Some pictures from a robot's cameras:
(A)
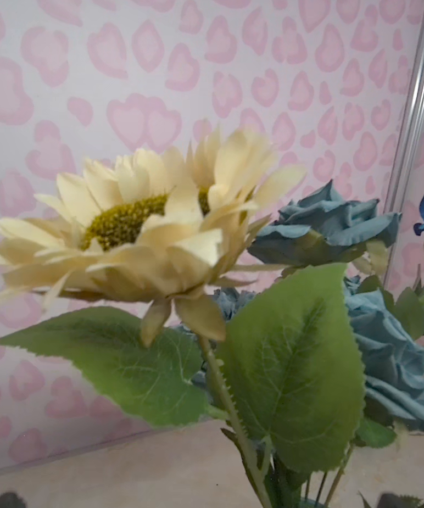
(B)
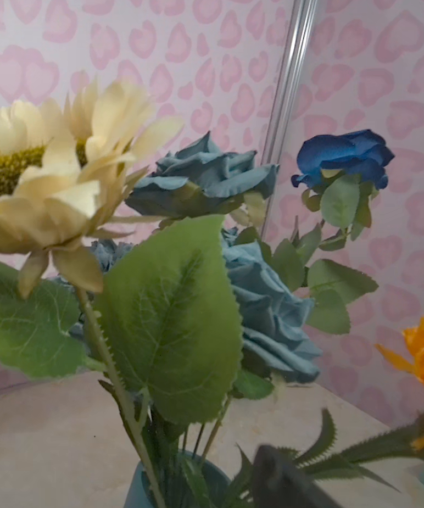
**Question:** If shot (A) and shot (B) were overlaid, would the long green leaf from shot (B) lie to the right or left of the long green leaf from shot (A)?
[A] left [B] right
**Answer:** [A]

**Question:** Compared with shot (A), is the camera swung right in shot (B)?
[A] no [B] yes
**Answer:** [B]

